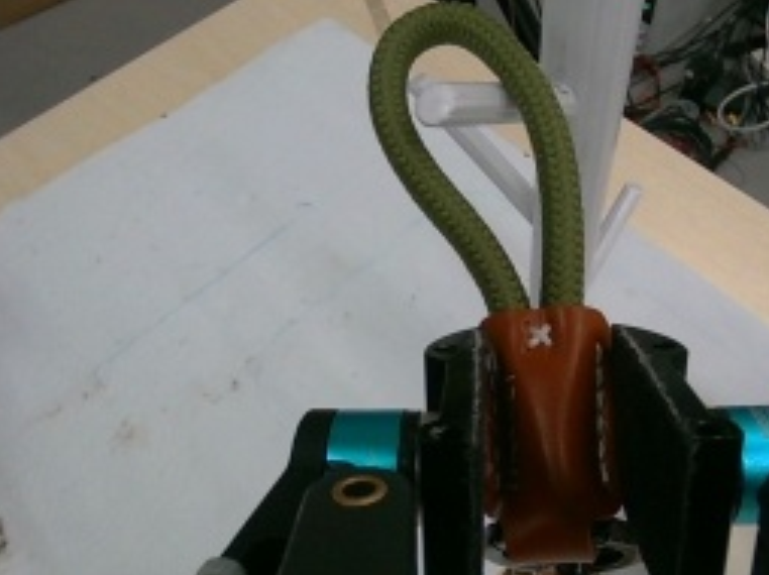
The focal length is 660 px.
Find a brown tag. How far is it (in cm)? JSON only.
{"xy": [549, 485], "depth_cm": 9.4}
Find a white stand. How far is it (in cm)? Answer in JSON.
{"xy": [446, 110], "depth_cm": 11.5}
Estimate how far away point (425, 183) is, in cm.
11.4
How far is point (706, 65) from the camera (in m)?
1.325
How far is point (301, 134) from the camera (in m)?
0.409
